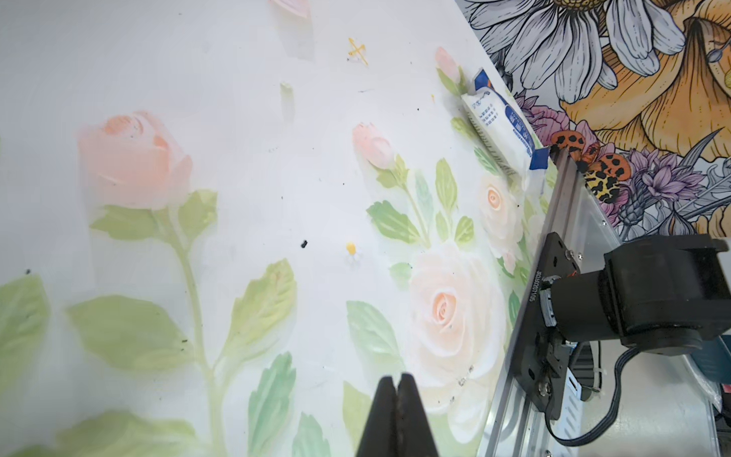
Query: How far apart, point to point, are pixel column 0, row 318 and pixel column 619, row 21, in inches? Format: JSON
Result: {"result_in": 24.9}
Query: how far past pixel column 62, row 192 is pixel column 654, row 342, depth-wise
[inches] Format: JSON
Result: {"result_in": 3.8}
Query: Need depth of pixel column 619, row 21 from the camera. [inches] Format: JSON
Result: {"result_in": 16.4}
